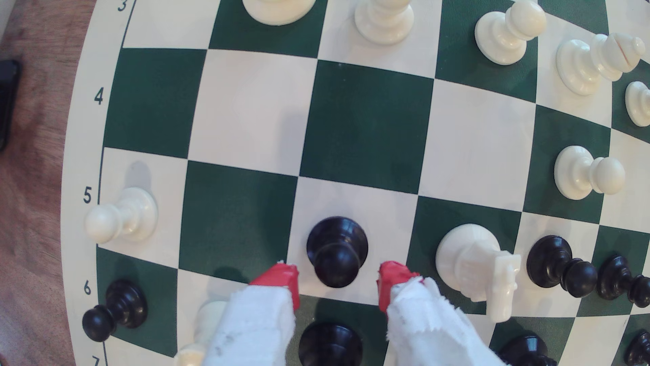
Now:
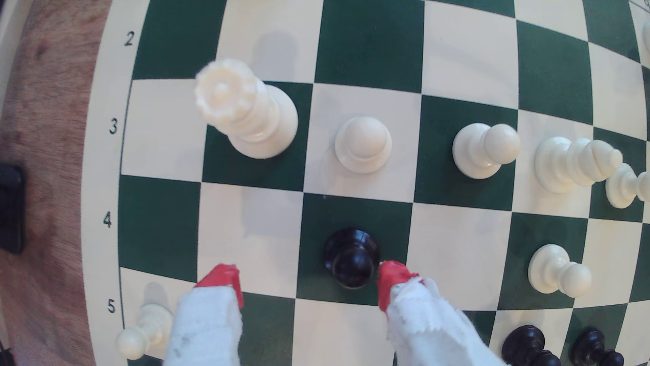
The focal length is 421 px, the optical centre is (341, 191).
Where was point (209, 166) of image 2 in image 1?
[219, 33]
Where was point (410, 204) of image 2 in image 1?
[431, 80]
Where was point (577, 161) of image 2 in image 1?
[601, 53]
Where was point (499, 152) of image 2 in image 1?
[527, 23]
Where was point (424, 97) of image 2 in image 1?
out of view
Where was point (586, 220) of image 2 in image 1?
[609, 129]
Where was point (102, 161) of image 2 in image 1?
[105, 38]
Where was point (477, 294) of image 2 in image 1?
[502, 190]
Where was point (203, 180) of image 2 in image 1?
[210, 47]
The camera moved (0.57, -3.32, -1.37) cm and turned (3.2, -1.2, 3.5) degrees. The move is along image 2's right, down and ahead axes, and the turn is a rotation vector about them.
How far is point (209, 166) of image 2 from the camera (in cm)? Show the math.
In image 1: (219, 33)
Lens distortion: too large to triangulate
Estimated depth ~ 13.8 cm
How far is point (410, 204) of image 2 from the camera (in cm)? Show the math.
In image 1: (431, 80)
Lens distortion: small
With the camera's turn undone = (431, 80) rotated by (-3.2, 1.2, -3.5) degrees = (433, 99)
Parallax in y = 99 - 204 = -105 px
Pixels from centre = 99 - 191 = -92 px
Depth = (focal length * move down - pixels from centre * move ahead) / parallax = (421 * (-3.32) - (-92) * (-1.37)) / (-105) = (-1397.72 - 126.04) / (-105) = -1523.76 / (-105) = 14.5 cm
